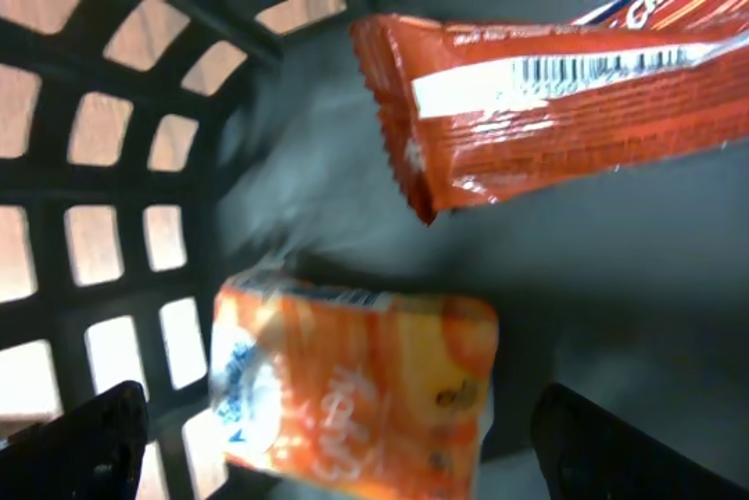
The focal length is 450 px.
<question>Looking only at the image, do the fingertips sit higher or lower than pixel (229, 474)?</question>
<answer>In the image, the fingertips appear higher than pixel (229, 474).</answer>
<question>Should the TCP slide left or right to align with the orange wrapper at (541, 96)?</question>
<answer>Pretty sure it's right.</answer>
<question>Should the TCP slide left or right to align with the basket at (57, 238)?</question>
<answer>Pretty sure it's left.</answer>
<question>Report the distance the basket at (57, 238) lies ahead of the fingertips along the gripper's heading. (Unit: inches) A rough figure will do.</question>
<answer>1 inch or so.</answer>
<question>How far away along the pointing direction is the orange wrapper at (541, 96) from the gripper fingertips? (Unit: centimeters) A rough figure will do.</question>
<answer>2 centimeters.</answer>
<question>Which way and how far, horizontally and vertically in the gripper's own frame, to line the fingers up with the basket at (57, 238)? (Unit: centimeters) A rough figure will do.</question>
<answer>The gripper should go 6 centimeters to the left and 3 centimeters up.</answer>
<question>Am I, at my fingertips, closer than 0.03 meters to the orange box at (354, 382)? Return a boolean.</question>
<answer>True</answer>
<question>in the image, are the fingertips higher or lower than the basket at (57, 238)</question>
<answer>The fingertips are lower in the image.</answer>
